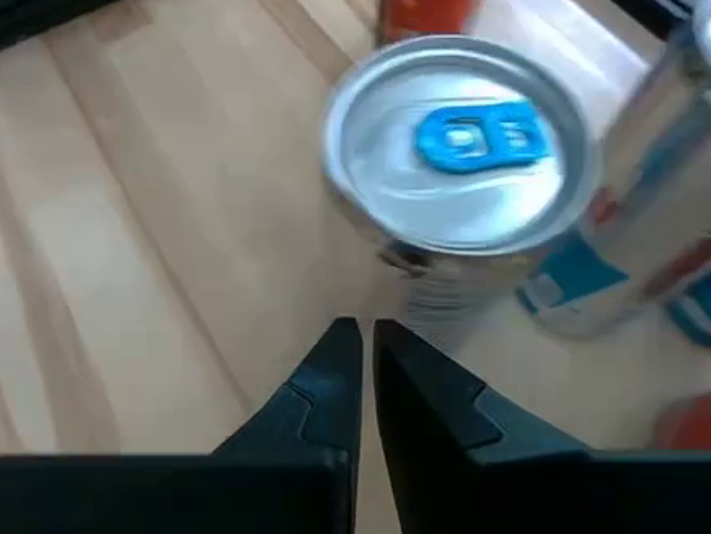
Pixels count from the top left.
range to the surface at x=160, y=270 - 11 inches
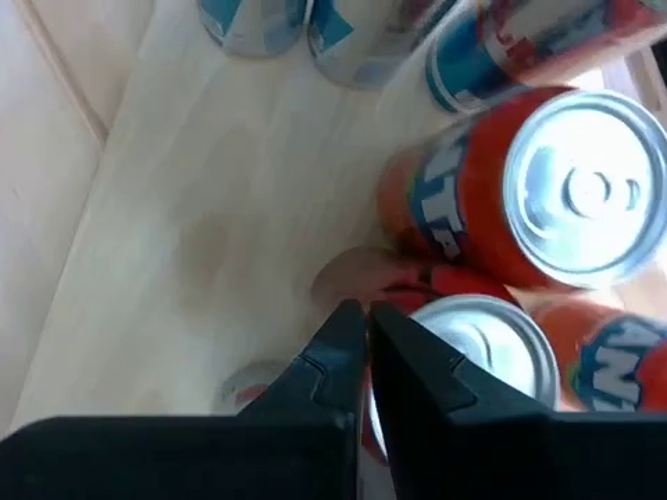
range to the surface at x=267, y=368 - 9 inches
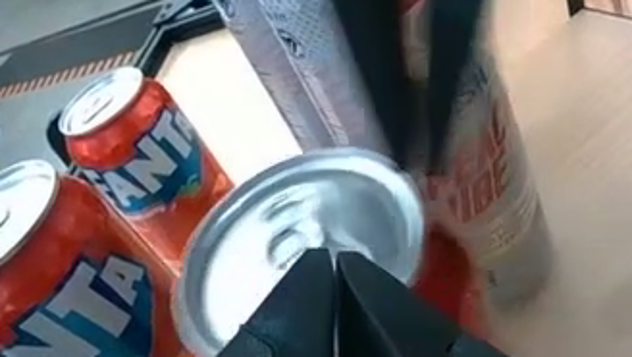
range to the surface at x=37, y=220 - 7 inches
